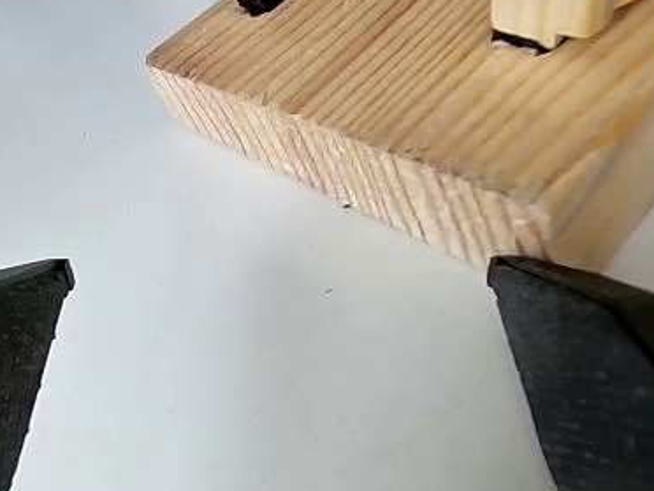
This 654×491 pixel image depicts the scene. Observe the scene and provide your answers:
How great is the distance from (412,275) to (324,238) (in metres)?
0.026

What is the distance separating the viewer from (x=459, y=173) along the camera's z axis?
4.19 inches

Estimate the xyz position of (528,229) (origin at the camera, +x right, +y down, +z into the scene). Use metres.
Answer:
(0.036, -0.003, 0.101)

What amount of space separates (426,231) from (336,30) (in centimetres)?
7.0

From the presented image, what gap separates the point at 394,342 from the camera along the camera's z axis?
0.115 m

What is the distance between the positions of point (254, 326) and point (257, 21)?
0.354 feet

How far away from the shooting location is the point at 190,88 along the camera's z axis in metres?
0.170

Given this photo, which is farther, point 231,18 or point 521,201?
point 231,18

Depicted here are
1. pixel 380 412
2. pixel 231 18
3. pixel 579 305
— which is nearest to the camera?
pixel 579 305

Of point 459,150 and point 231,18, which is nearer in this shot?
point 459,150

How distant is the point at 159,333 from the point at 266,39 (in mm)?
98

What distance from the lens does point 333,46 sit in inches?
5.97

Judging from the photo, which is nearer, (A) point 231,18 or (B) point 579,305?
(B) point 579,305

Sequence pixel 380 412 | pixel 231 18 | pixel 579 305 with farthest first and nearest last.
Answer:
pixel 231 18
pixel 380 412
pixel 579 305

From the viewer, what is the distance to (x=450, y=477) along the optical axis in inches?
3.76

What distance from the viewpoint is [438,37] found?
0.138 m

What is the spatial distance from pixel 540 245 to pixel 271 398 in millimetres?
62

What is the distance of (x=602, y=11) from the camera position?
115 mm

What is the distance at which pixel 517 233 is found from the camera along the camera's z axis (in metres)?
0.104

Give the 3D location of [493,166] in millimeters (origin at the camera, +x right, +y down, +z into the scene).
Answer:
(31, -15, 105)

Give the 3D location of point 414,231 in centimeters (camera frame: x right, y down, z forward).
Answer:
(2.0, -0.3, 12.8)

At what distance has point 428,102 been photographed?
0.123 m

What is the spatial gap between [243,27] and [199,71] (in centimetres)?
2.4
